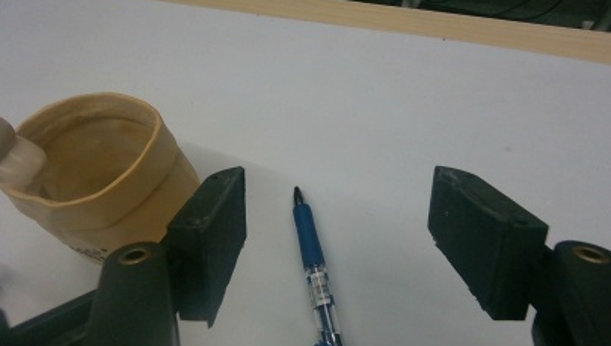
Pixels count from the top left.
(1) What's the distance from my viewpoint to the spot at pixel (30, 129)?
1) 6.3 inches
2) 13.6 inches
Solution: 1
(2) From the camera, how far is the spot at pixel (347, 64)?
1) 7.5 inches
2) 11.5 inches
Solution: 2
(3) depth from camera for the spot at pixel (116, 177)
1) 25.5 inches
2) 8.1 inches
3) 14.4 inches
4) 4.6 inches
Solution: 2
(4) How far does the camera sit from the spot at pixel (442, 88)?
1) 10.3 inches
2) 17.4 inches
Solution: 1
(5) nearer the camera? the spot at pixel (602, 120) or the spot at pixel (239, 80)
1) the spot at pixel (239, 80)
2) the spot at pixel (602, 120)
Solution: 2
(6) Estimate how far from the lens the spot at pixel (163, 106) is.
1) 22.3 inches
2) 11.1 inches
Solution: 2
